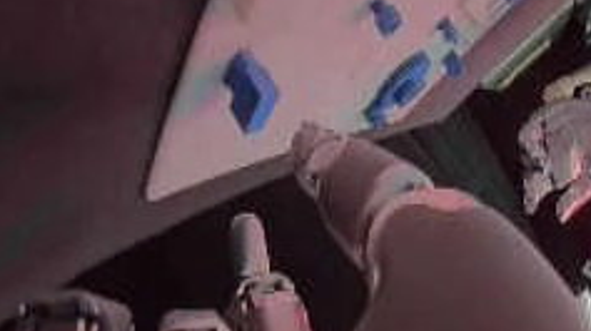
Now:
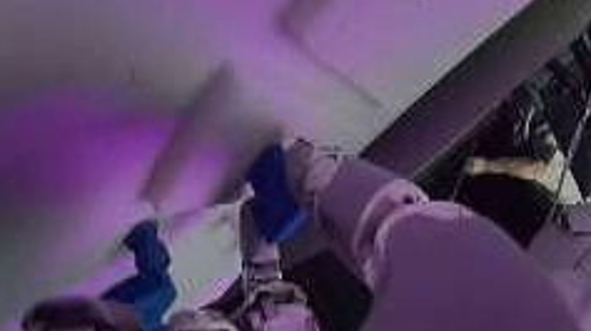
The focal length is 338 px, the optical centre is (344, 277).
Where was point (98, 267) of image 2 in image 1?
[425, 33]
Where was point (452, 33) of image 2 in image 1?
out of view
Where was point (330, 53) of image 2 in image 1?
out of view
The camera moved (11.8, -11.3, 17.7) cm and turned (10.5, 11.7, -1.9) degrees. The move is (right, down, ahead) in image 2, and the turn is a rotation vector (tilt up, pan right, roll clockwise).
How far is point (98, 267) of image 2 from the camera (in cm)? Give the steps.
In image 1: (425, 33)
Lens distortion: too large to triangulate
Estimated depth ≈ 11.6 cm
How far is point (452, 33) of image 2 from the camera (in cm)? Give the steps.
In image 1: out of view, so can't triangulate
Estimated depth ≈ 14.4 cm
